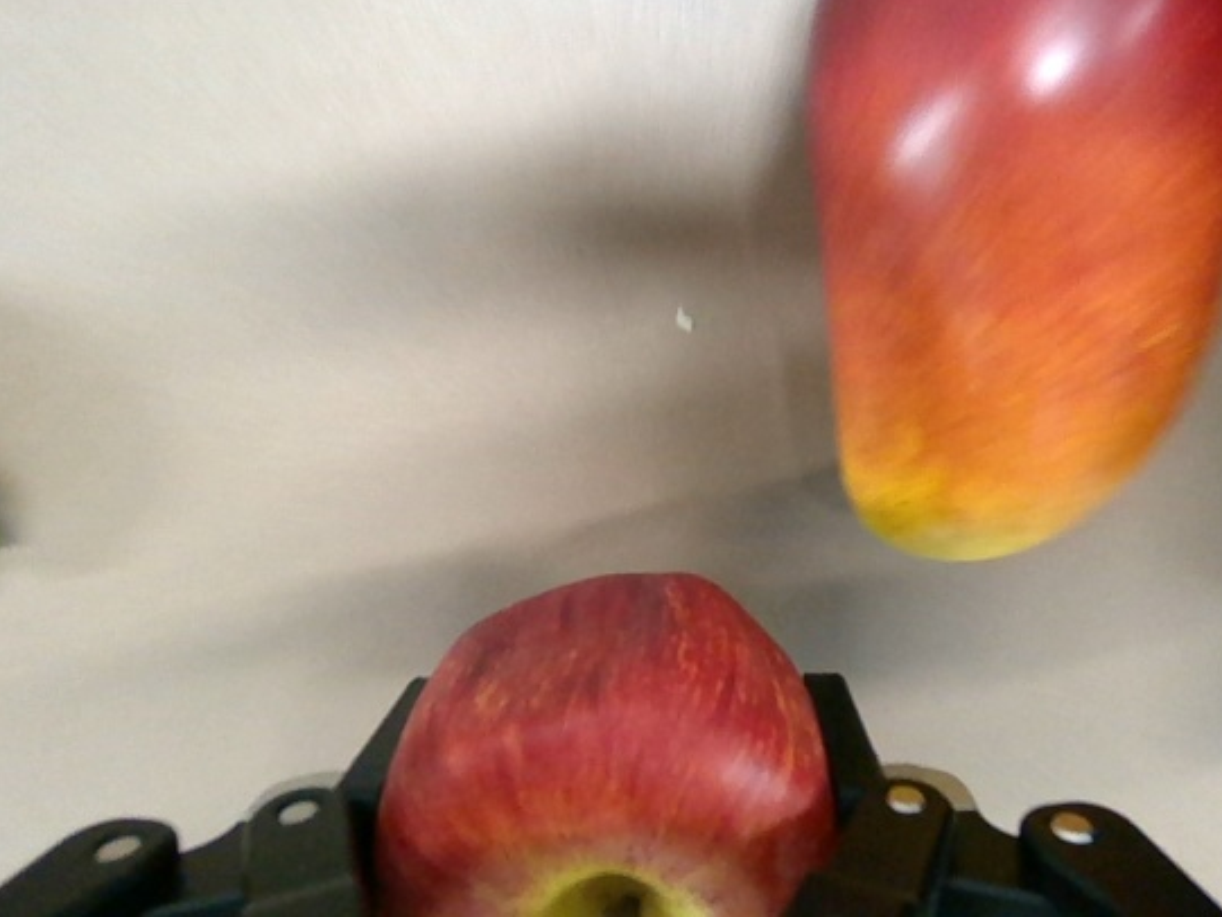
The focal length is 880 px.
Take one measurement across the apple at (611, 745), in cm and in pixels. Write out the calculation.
Physical span ≈ 5.9 cm
Edges: (398, 745), (823, 745)
Span in pixels = 823 - 398 = 425 px
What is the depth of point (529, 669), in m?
0.124
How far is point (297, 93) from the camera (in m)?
0.154
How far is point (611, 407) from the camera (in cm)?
17.8
